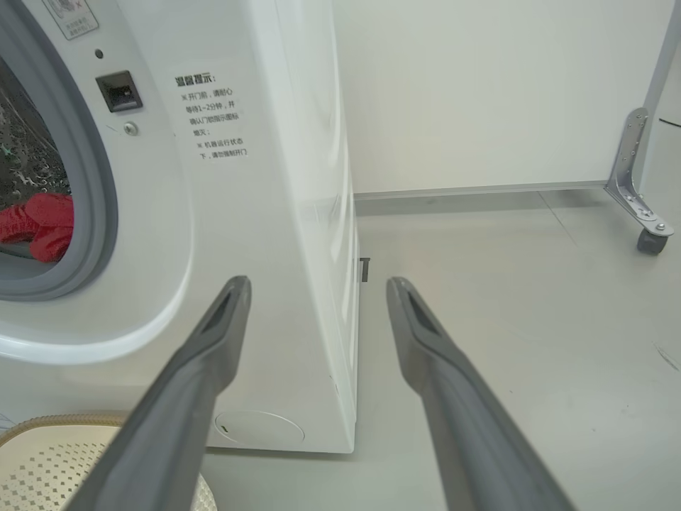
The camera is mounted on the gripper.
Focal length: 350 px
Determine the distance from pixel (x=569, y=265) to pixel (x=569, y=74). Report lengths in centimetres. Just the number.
35.8
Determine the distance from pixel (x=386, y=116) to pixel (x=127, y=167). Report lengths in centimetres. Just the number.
63.5
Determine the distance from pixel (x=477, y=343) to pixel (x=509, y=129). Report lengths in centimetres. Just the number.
46.0
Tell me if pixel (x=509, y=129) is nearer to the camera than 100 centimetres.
yes
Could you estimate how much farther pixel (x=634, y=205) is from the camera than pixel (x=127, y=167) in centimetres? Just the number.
52.6
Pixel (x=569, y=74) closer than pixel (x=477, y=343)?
no
